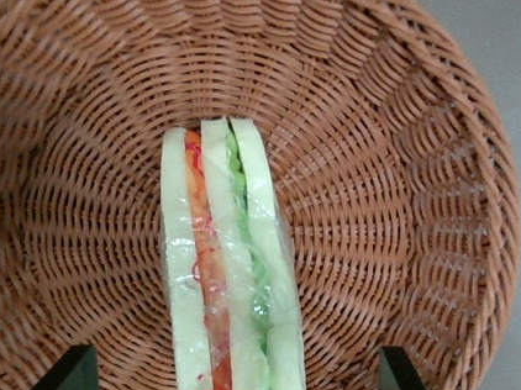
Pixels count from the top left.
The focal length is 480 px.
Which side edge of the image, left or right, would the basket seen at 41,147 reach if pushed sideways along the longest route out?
Right.
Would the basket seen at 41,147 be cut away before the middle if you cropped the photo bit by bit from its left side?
Yes.
